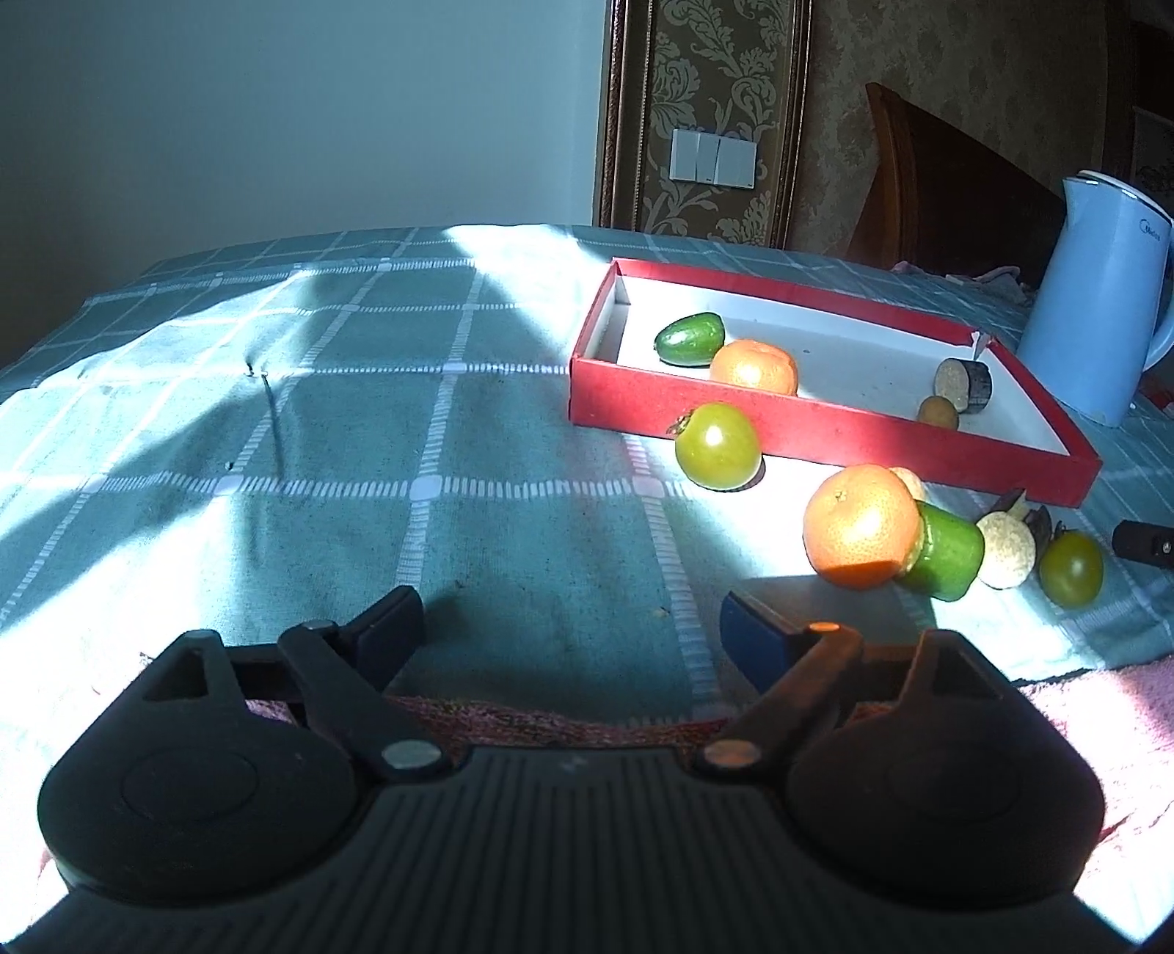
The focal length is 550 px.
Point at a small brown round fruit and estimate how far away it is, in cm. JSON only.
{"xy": [935, 412], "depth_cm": 25.7}
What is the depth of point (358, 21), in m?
0.557
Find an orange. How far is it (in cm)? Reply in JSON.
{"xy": [862, 521], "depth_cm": 15.9}
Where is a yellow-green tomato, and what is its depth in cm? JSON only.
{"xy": [719, 452], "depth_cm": 20.5}
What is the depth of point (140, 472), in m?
0.201
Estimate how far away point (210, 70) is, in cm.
51.6
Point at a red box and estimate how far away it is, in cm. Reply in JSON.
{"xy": [870, 376], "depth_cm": 32.6}
